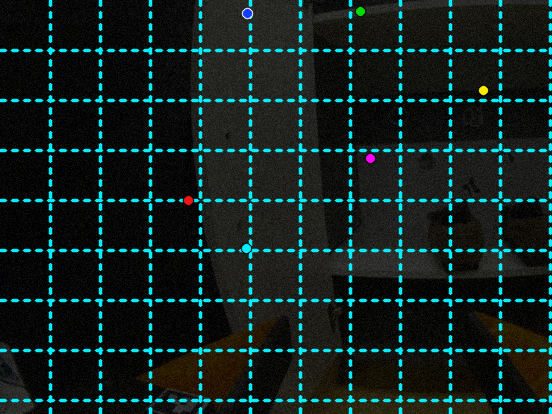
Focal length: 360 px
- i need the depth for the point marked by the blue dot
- About 33.9 centimeters
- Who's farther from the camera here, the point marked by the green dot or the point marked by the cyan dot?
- The point marked by the green dot
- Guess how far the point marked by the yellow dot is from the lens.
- About 60.9 centimeters
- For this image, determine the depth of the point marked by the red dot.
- About 113.1 centimeters
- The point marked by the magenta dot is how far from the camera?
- About 76.7 centimeters
